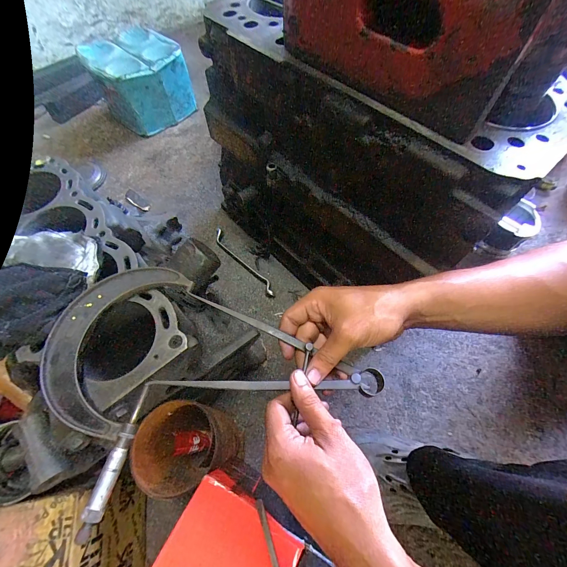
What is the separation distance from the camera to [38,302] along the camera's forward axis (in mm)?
300

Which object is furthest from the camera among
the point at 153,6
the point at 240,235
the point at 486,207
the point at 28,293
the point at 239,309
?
the point at 153,6

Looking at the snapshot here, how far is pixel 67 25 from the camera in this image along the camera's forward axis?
980 mm

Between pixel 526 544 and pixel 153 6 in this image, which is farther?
pixel 153 6

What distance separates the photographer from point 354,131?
32.4 cm

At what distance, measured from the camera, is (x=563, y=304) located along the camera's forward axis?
0.269m

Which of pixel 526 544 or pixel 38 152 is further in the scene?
pixel 38 152

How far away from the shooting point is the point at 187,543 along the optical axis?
268 millimetres

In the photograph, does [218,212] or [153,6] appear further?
[153,6]

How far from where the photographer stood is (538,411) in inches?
20.00

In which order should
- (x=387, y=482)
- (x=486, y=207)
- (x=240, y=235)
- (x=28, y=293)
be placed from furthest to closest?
(x=240, y=235), (x=387, y=482), (x=28, y=293), (x=486, y=207)

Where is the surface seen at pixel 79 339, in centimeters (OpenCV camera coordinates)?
(-21.0, 5.8, 28.9)

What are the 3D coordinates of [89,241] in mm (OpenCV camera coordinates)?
(-235, -50, 340)

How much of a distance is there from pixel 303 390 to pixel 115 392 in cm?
18.2

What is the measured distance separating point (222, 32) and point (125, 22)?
109.8 cm

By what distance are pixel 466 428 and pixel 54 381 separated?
60.5 cm

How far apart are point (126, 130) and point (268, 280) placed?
71.1 cm

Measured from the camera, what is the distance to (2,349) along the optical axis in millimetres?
295

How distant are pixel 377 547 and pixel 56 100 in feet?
4.303

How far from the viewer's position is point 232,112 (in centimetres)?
47.2

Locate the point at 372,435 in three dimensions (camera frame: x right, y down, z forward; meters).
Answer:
(0.141, 0.240, 0.445)

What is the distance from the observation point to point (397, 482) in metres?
0.405
